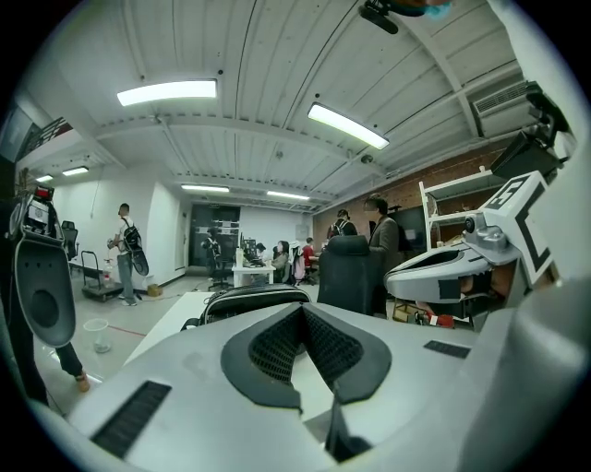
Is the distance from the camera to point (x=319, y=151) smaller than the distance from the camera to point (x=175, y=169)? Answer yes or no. yes
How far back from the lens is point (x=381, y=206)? 1.21 m
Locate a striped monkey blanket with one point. no striped monkey blanket in view
